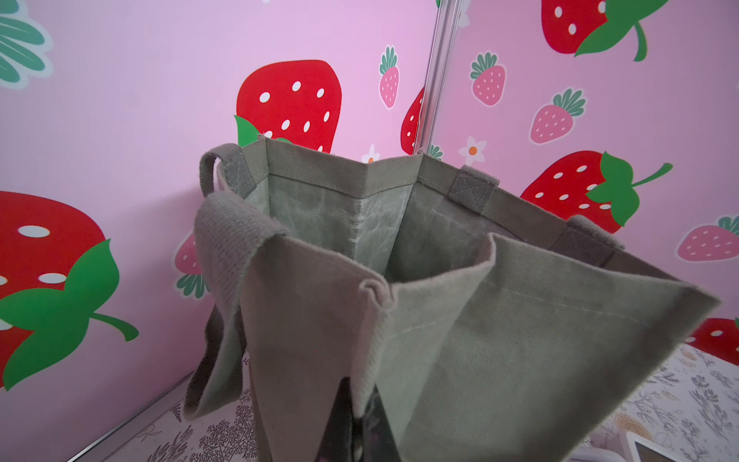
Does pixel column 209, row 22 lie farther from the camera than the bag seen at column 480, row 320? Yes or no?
yes
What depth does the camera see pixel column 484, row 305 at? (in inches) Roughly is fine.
5in
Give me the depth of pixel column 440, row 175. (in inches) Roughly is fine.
9in
